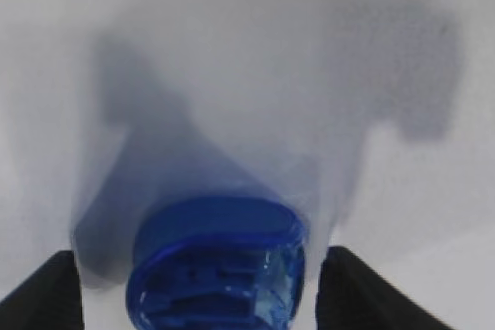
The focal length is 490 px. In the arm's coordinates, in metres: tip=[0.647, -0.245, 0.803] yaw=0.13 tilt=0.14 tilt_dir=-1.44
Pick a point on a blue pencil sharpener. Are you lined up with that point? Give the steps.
Blue pencil sharpener: pixel (215, 284)
Going straight down, the gripper lands at: (196, 262)
Offset right in the picture ≈ 0.004 m
Offset up in the picture ≈ 0.006 m (measured in the arm's xy plane; from this camera angle, the point appears below the landing spot)
Picture right, in the arm's axes = (cos(yaw), sin(yaw)) = (cos(0.13), sin(0.13)) = (0.992, 0.130)
Picture up, in the arm's axes = (-sin(yaw), cos(yaw)) = (-0.130, 0.992)
Move = offset right × picture right + offset up × picture up = 0.004 × (0.992, 0.130) + 0.006 × (-0.130, 0.992) = (0.003, 0.006) m
New position = tip + move = (0.647, -0.245) + (0.003, 0.006) = (0.650, -0.239) m
Distance to move = √(0.003² + 0.006²) = 0.007 m
Lined up (within 0.02 m)? 0.007 < 0.02, so yes
